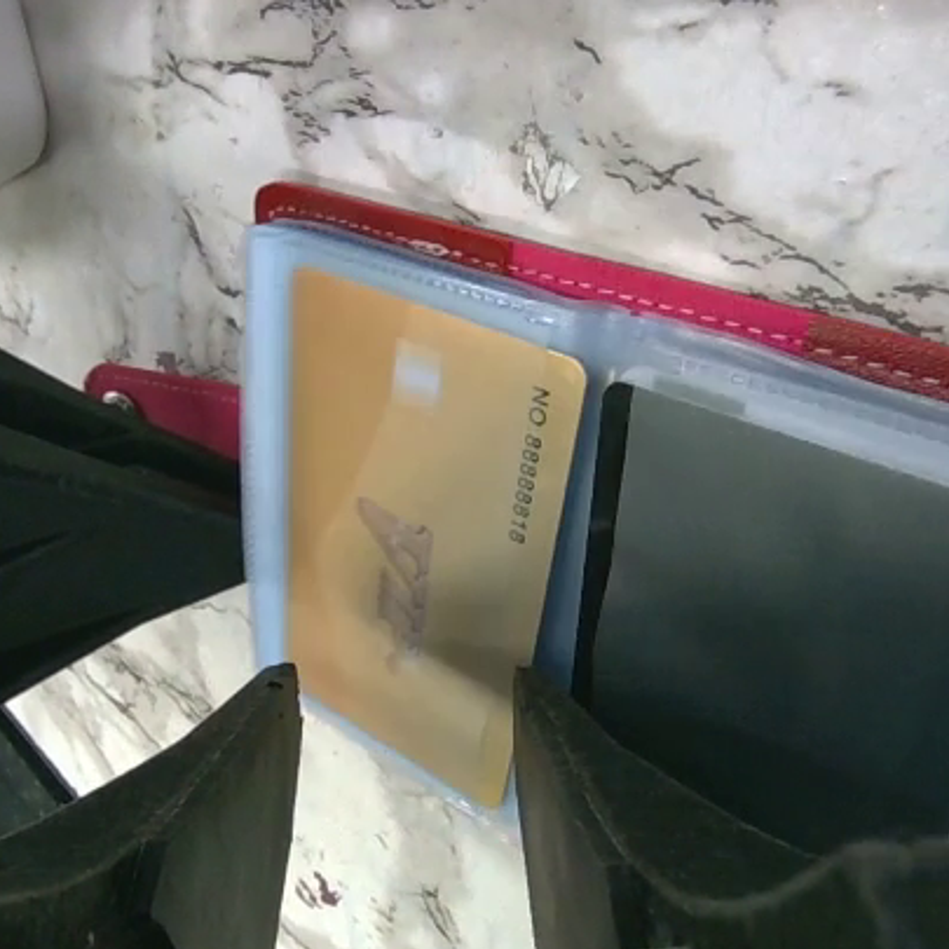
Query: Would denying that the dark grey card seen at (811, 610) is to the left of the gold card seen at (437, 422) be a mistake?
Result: No.
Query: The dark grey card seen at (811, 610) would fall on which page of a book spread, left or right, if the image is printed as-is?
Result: Right.
